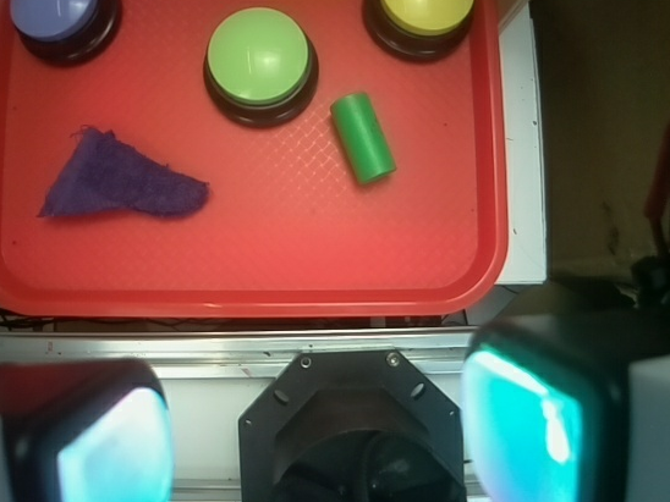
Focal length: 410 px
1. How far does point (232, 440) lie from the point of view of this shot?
Roughly 29 cm.
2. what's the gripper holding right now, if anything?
nothing
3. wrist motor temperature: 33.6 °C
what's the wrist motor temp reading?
The wrist motor temperature reads 33.6 °C.
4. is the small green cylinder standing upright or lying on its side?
lying on its side
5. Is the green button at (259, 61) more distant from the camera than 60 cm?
No.
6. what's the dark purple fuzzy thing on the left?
It's a crumpled piece of purple cloth.
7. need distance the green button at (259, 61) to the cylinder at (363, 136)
Roughly 9 cm.
